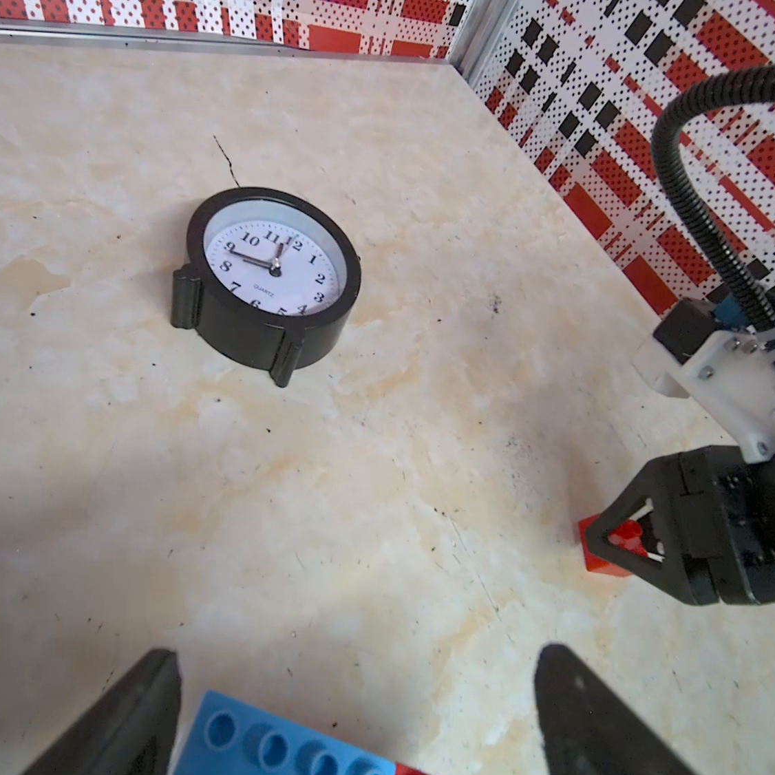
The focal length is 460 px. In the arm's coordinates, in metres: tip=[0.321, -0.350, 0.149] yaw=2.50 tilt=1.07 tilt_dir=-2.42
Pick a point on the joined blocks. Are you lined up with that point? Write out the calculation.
Joined blocks: pixel (281, 758)
Spot straight below the gripper: (246, 700)
Error right in the picture ≈ -0.001 m
Error up in the picture ≈ -0.016 m
Picture right, in the arm's axes = (cos(yaw), sin(yaw)) = (cos(2.50), sin(2.50)) = (-0.801, 0.598)
Picture up, in the arm's axes = (-sin(yaw), cos(yaw)) = (-0.598, -0.801)
Move = error right × picture right + error up × picture up = -0.001 × (-0.801, 0.598) + (-0.016) × (-0.598, -0.801) = (0.010, 0.012) m
New position = tip + move = (0.321, -0.350) + (0.010, 0.012) = (0.331, -0.338) m
Distance to move = √(0.010² + 0.012²) = 0.016 m
Lined up (within 0.02 m)? 0.016 < 0.02, so yes
